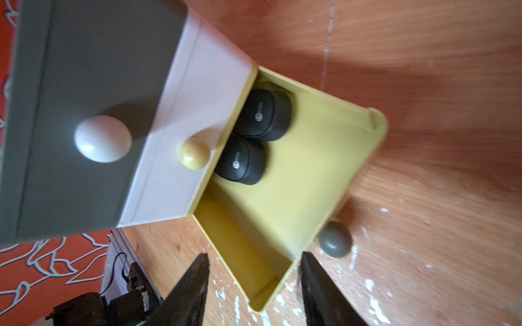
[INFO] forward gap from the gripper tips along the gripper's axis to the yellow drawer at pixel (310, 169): 11.9 centimetres
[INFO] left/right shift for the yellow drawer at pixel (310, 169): Right 6.0 centimetres
